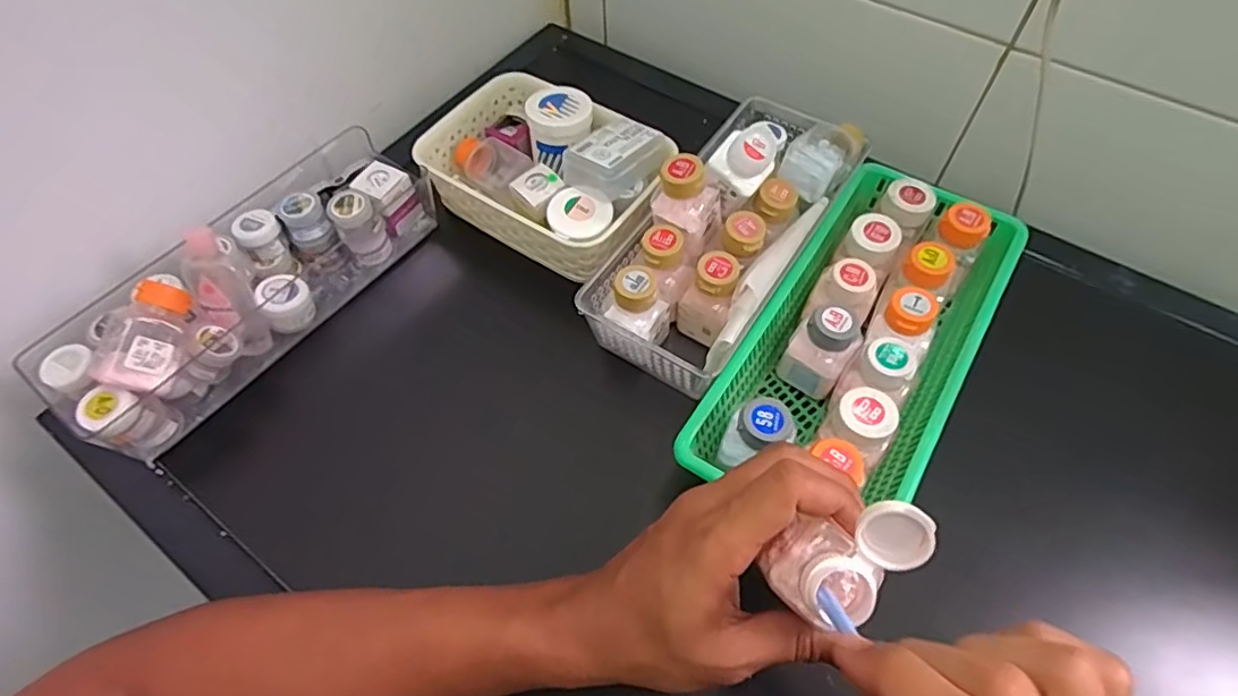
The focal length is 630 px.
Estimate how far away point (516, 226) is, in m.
0.49
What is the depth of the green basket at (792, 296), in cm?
43.6
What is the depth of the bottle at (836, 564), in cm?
26.5
